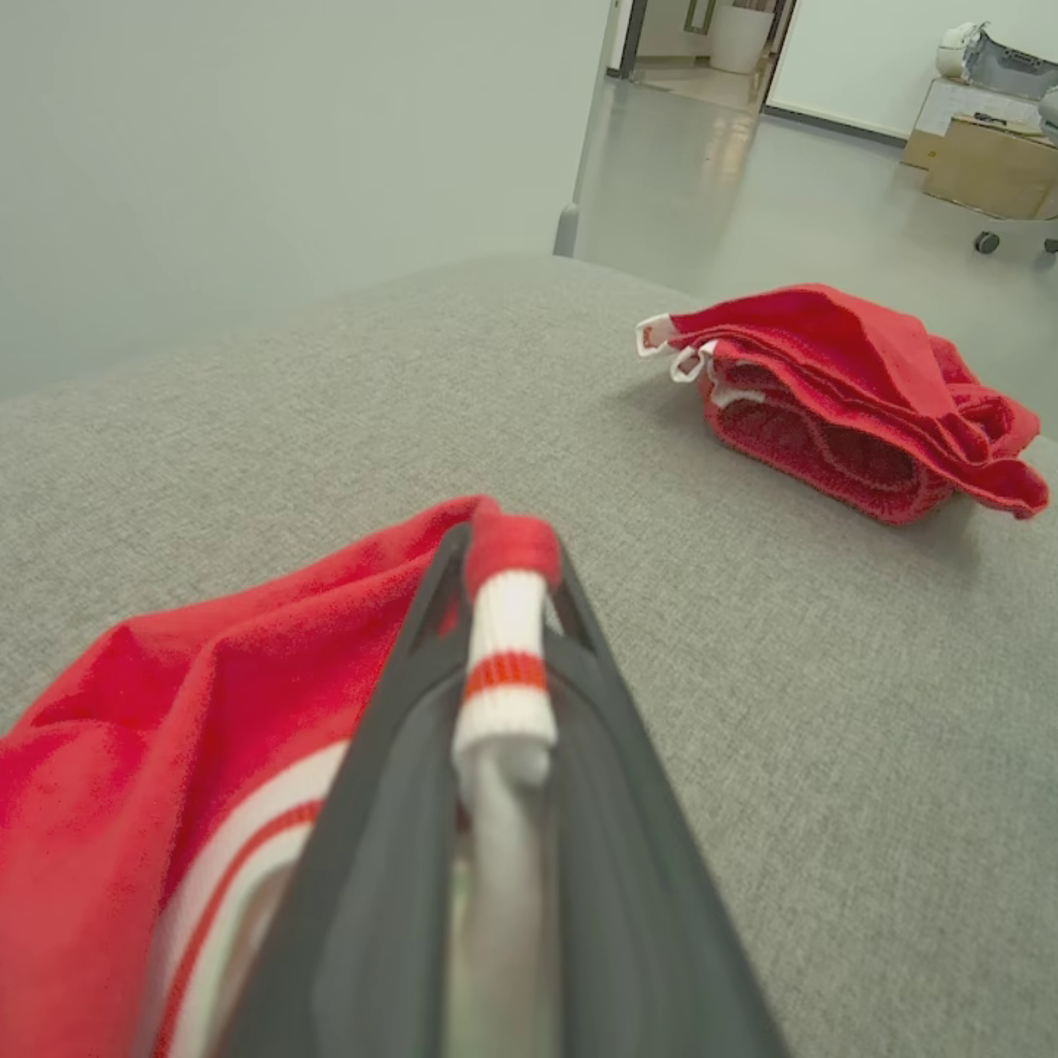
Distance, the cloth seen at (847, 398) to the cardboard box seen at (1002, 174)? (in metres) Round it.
About 3.2 metres, straight-line.
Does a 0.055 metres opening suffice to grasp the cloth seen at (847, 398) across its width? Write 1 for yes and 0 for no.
0
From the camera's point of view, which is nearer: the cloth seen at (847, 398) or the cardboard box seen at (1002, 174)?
It's the cloth.
